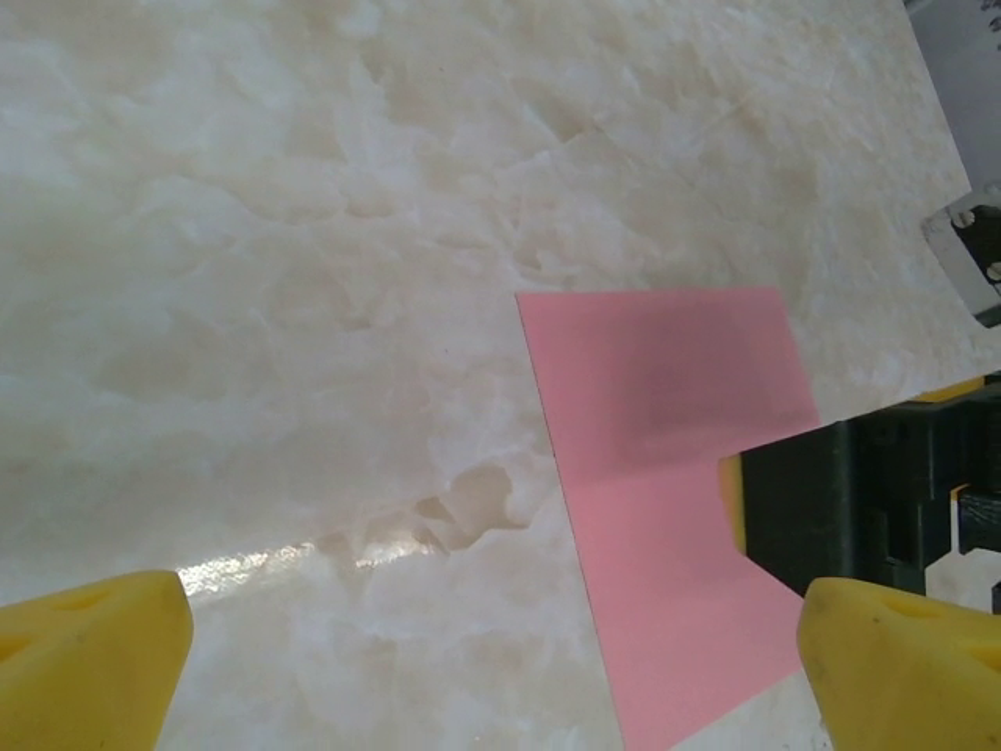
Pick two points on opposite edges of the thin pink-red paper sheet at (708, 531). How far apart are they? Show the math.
True span: about 18.7 cm
Edges: (651, 293), (748, 697)
Span in pixels = sqrt((748 - 651)^2 + (697 - 293)^2) = 415 px
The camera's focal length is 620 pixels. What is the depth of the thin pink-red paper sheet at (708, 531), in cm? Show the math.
Distance = focal length * true span / span in pixels = 620 * 18.7 / 415 = 27.9 cm
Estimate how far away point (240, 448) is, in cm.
18.6
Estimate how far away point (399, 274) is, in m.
0.23
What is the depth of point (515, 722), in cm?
20.9
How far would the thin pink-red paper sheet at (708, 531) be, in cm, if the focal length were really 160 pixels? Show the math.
Distance = focal length * true span / span in pixels = 160 * 18.7 / 415 = 7.2 cm
